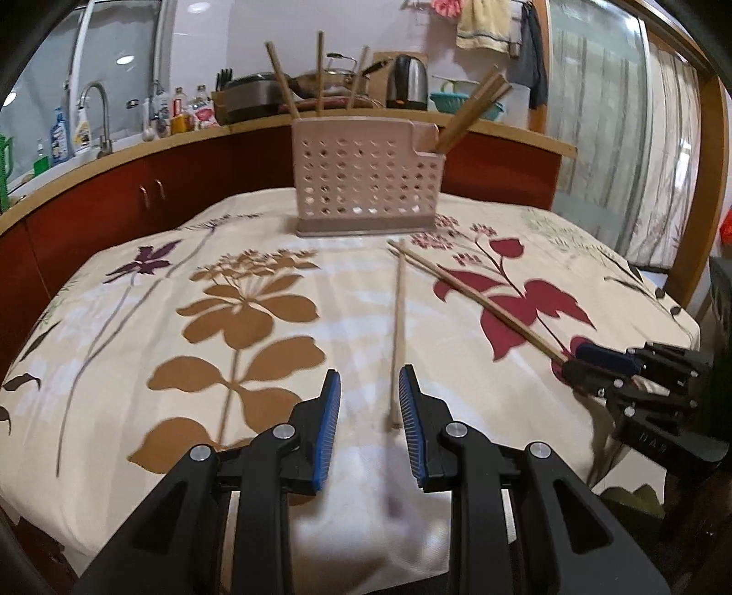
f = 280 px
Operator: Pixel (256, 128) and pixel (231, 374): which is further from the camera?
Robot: pixel (256, 128)
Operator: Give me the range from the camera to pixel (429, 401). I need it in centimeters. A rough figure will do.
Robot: about 9 cm
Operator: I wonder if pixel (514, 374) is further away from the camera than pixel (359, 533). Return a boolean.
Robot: true
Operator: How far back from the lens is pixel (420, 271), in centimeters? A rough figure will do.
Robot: about 27 cm
